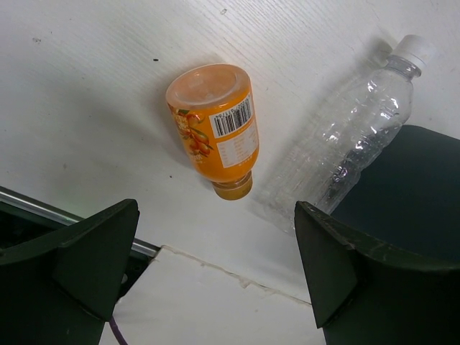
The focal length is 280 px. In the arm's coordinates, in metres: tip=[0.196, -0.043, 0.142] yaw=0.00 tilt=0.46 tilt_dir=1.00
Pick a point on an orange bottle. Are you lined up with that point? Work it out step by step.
Orange bottle: pixel (210, 98)
Where the gripper would land: (192, 151)
Error right in the image ≈ 0.014 m
Error up in the image ≈ 0.040 m
Image right, in the arm's axes = (cos(yaw), sin(yaw)) = (cos(0.00), sin(0.00)) = (1.000, 0.000)
Image up, in the arm's axes = (-sin(yaw), cos(yaw)) = (0.000, 1.000)
Move = error right × image right + error up × image up = 0.014 × (1.000, 0.000) + 0.040 × (0.000, 1.000) = (0.014, 0.040) m
New position = tip + move = (0.196, -0.043) + (0.014, 0.040) = (0.210, -0.003) m
Distance to move = √(0.014² + 0.040²) = 0.042 m
Lined up (within 0.02 m)? 0.042 ≥ 0.02, so no
